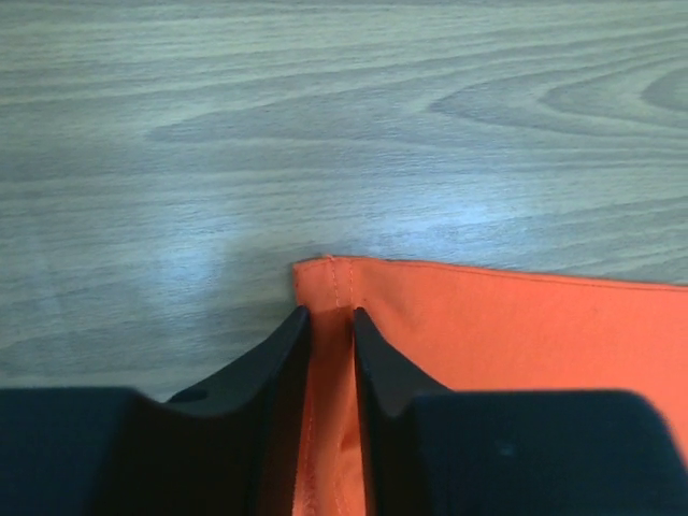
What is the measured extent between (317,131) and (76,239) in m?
0.089

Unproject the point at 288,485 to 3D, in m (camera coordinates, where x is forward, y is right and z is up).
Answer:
(0.087, -0.012, -0.046)

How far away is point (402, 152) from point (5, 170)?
5.19 inches

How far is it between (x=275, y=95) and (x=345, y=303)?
3.03 inches

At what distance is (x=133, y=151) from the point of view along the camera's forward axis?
13.9 cm

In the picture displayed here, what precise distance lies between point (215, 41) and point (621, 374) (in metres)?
0.205

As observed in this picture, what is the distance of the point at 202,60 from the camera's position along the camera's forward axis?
0.460 feet

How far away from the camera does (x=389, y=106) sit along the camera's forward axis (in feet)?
0.500

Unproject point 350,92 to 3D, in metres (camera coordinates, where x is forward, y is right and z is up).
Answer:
(0.149, 0.001, 0.061)

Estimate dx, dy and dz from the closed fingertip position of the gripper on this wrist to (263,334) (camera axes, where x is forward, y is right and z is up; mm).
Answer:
(3, -24, -9)

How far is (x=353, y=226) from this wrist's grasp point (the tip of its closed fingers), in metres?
0.031

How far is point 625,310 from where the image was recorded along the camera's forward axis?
0.572 feet

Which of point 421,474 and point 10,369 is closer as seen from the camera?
point 421,474

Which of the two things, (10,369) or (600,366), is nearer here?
(10,369)

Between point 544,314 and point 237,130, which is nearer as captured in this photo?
point 237,130

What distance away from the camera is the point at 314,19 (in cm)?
14.5

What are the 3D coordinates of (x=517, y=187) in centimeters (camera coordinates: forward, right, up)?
(16.3, 6.6, 3.0)

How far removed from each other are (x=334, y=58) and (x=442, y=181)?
59mm

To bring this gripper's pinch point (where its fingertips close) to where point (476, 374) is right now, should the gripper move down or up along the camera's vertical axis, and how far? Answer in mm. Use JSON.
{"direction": "down", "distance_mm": 27}

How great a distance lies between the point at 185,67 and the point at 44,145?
0.052 meters

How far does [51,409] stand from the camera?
0.033 m

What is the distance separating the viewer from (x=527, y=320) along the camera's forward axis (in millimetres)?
166

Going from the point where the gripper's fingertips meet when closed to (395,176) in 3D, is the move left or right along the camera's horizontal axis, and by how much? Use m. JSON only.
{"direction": "right", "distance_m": 0.023}

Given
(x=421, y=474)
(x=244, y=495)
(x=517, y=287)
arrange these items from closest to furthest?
1. (x=421, y=474)
2. (x=244, y=495)
3. (x=517, y=287)

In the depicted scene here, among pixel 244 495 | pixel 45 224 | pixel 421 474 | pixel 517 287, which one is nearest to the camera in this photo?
pixel 421 474

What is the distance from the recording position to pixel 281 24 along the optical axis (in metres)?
0.143

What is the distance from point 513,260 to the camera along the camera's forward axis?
166 millimetres
